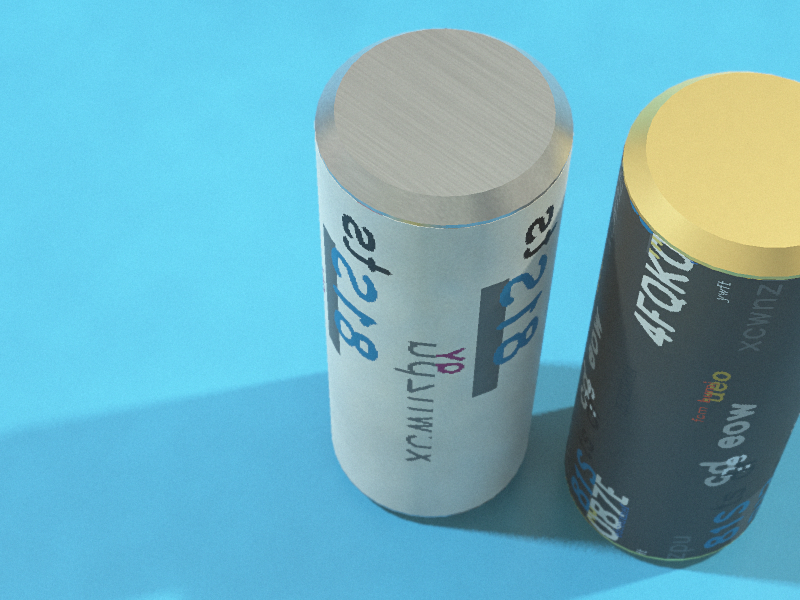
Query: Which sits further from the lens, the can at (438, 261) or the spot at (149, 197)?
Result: the spot at (149, 197)
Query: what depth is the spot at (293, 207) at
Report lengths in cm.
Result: approximately 47.4 cm
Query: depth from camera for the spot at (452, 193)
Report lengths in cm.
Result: approximately 30.7 cm
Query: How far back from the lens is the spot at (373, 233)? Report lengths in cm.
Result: approximately 31.6 cm
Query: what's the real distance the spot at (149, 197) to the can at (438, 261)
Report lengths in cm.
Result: approximately 18.1 cm
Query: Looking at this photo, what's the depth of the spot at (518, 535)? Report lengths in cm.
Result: approximately 41.3 cm
